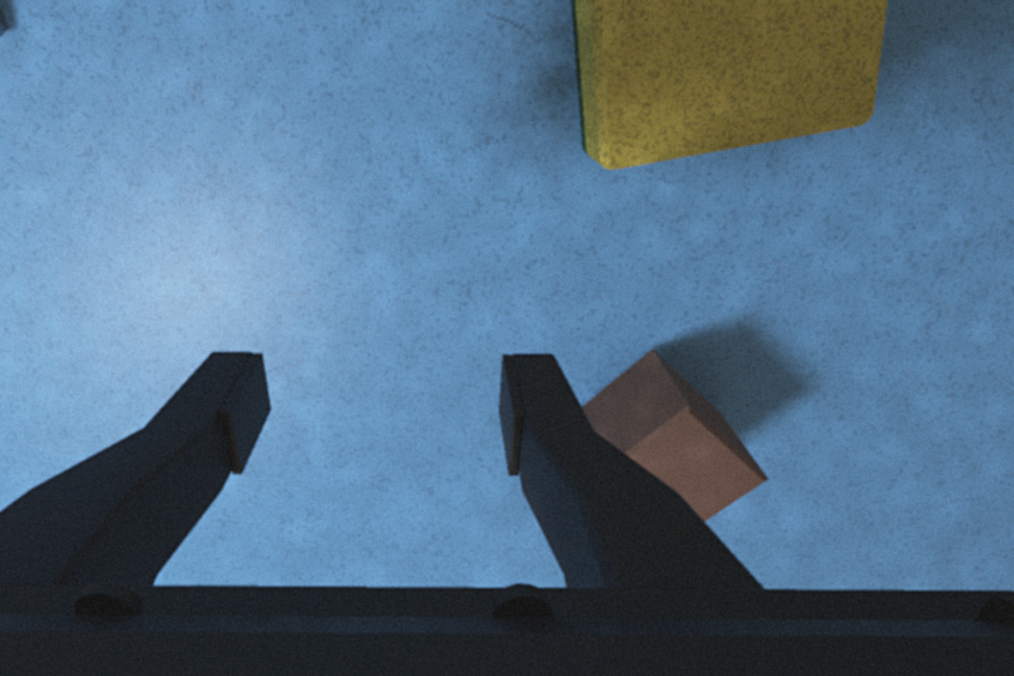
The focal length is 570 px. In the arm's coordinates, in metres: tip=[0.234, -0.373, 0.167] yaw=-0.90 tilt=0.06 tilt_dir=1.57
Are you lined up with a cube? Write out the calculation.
Cube: pixel (675, 435)
Going straight down, the gripper lands at: (419, 250)
Offset right in the image ~ 0.074 m
Offset up in the image ~ -0.041 m
Image right, in the arm's axes = (cos(yaw), sin(yaw)) = (cos(-0.90), sin(-0.90)) = (0.622, -0.783)
Image up, in the arm's axes = (-sin(yaw), cos(yaw)) = (0.783, 0.622)
Move = offset right * image right + offset up * image up = 0.074 * (0.622, -0.783) + (-0.041) * (0.783, 0.622) = (0.014, -0.083) m
New position = tip + move = (0.234, -0.373) + (0.014, -0.083) = (0.248, -0.456) m
Distance to move = sqrt(0.014**2 + (-0.083)**2) = 0.084 m
Lined up (within 0.02 m)? 0.084 >= 0.02, so no
